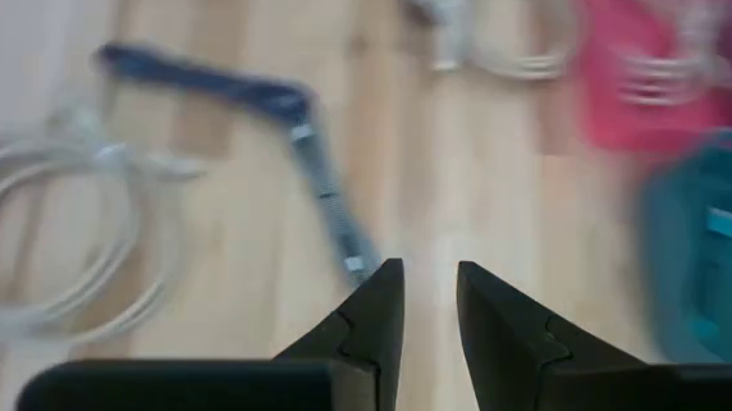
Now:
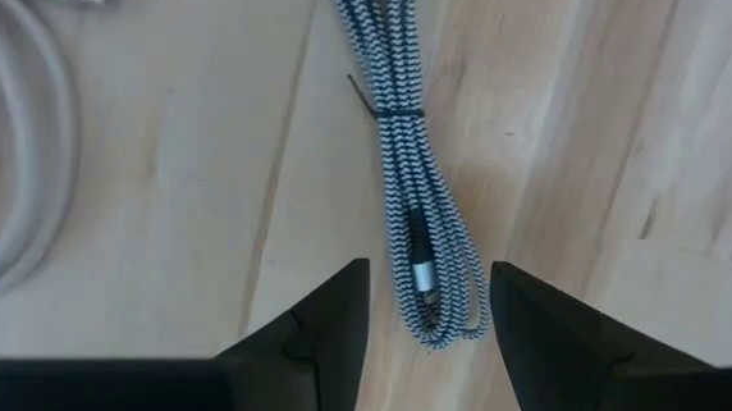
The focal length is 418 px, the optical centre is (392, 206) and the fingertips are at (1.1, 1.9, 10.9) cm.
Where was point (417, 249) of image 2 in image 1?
[343, 252]
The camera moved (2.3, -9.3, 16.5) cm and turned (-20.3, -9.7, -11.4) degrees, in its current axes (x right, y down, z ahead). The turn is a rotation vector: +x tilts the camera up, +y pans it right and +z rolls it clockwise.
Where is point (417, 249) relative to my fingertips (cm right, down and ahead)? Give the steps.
Same point in image 1: (343, 252)
Lens distortion: small
Without the rotation = (343, 252) rotated by (20.3, 9.7, 11.4) degrees = (421, 99)
Shift in y = 99 - 249 = -150 px
Pixels from centre = 99 - 206 = -107 px
Depth = (focal length · move down - pixels from centre · move ahead) / shift = (418 · (-9.3) - (-107) · 16.5) / (-150) = (-3887.4 - (-1765.5)) / (-150) = -2121.9 / (-150) = 14.1 cm
Right of the camera = (x - centre x) · depth / focal length = (417 - 392) · 14.1 / 418 = 0.8 cm
Down from the camera = (y - centre y) · depth / focal length = (249 - 206) · 14.1 / 418 = 1.5 cm
From the fingertips = (right, down, depth) - fingertips = (0.8, 1.5, 14.1) - (1.1, 1.9, 10.9) = (-0.3, -0.4, 3.2) cm
Between the fingers? no
